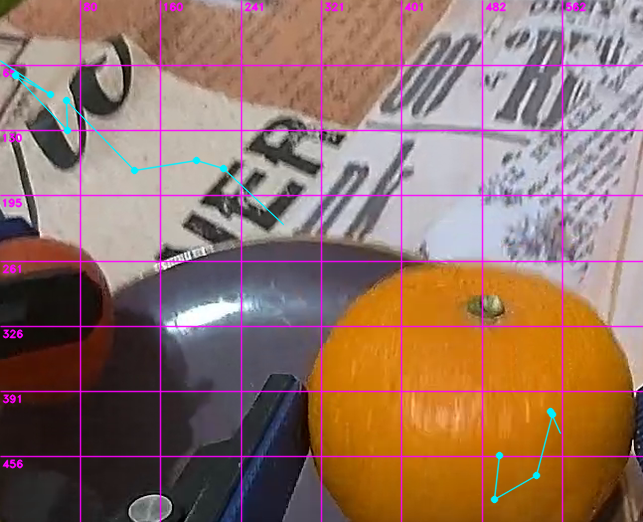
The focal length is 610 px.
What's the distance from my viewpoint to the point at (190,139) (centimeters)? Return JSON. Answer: {"estimate_cm": 28.5}
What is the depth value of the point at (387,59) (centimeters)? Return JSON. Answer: {"estimate_cm": 28.3}
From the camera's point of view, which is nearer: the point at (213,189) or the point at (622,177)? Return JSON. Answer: {"estimate": "point at (622,177)"}
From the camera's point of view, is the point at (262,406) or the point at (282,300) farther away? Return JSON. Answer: {"estimate": "point at (282,300)"}
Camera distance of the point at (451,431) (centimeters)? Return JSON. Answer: {"estimate_cm": 9.3}
